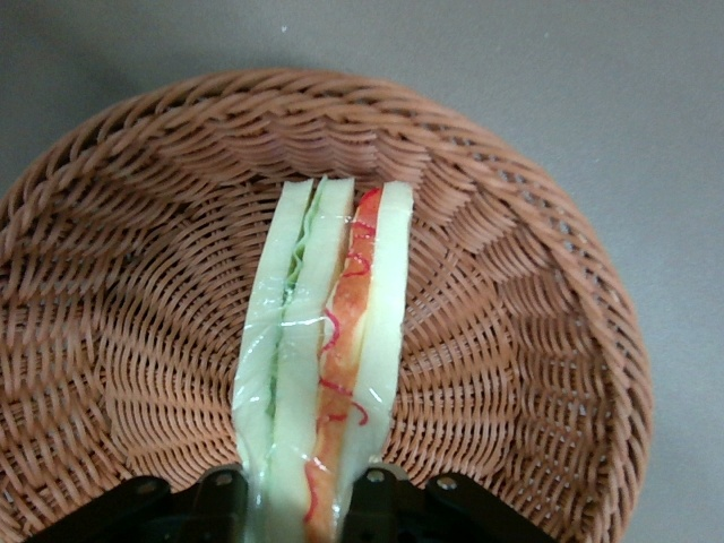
* **the basket @ [137, 294] → the sandwich @ [329, 362] length (mm):** 129
* **est. distance the point at [226, 35] to the point at [617, 416] (mm):** 234
* **the sandwich @ [329, 362] observed depth (mm):** 141
* **shallower of the point at [617, 416] and the point at [545, 485]:** point at [617, 416]
* **lens-to-basket @ [137, 294] distance (mm):** 218
* **Distance (the point at [20, 272], the point at [154, 128]) (mm):** 89
